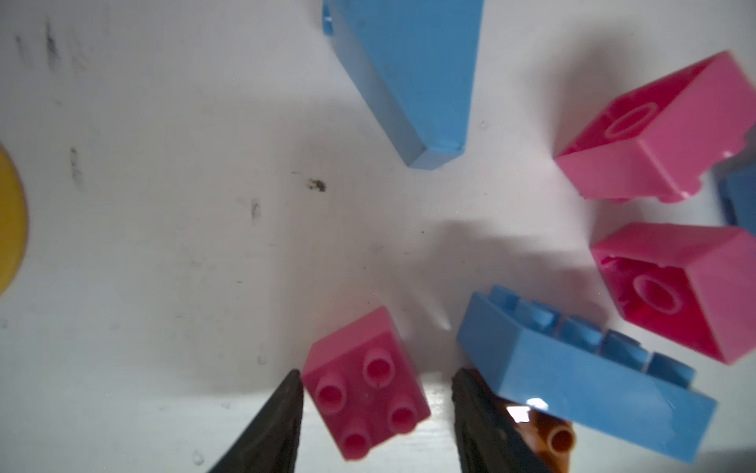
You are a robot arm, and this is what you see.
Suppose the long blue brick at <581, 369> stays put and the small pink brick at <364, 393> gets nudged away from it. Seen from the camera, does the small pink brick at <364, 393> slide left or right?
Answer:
left
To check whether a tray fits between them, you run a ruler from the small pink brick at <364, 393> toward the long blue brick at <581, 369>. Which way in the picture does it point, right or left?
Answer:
right
